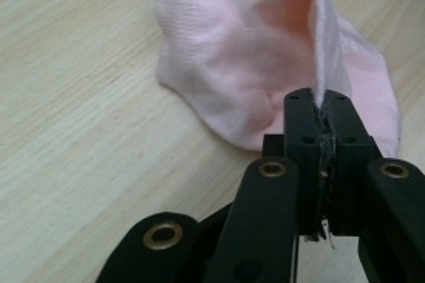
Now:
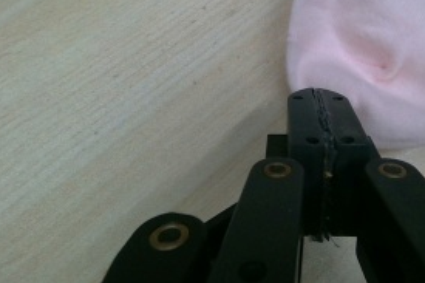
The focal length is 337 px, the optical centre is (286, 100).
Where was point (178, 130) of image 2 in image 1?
[56, 189]
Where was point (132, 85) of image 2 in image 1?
[15, 152]
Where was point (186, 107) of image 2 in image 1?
[65, 167]
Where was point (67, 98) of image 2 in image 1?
out of view
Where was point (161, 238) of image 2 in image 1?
on the gripper
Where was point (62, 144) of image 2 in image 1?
out of view
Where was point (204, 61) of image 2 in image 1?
[85, 124]
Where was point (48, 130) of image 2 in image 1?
out of view
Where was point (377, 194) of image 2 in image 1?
on the gripper
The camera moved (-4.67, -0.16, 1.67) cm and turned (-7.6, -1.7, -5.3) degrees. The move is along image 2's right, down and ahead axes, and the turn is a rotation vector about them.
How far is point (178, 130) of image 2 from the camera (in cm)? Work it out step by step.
Same point in image 1: (56, 189)
Lens distortion: small
Corrected for the turn = (56, 189) rotated by (7.6, 1.7, 5.3) degrees = (70, 121)
Parallax in x = 70 − 178 = -108 px
Pixels from centre = 70 − 286 = -216 px
Depth = (focal length × move right − pixels from centre × move ahead) ÷ parallax = (337 × (-4.67) − (-216) × 1.67) ÷ (-108) = (-1573.79 − (-360.72)) ÷ (-108) = -1213.07 ÷ (-108) = 11.2 cm
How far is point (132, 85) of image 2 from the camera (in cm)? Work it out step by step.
Same point in image 1: (15, 152)
Lens distortion: small
Corrected for the turn = (15, 152) rotated by (7.6, 1.7, 5.3) degrees = (31, 82)
Parallax in x = 31 − 132 = -101 px
Pixels from centre = 31 − 286 = -255 px
Depth = (focal length × move right − pixels from centre × move ahead) ÷ parallax = (337 × (-4.67) − (-255) × 1.67) ÷ (-101) = (-1573.79 − (-425.85)) ÷ (-101) = -1147.94 ÷ (-101) = 11.4 cm
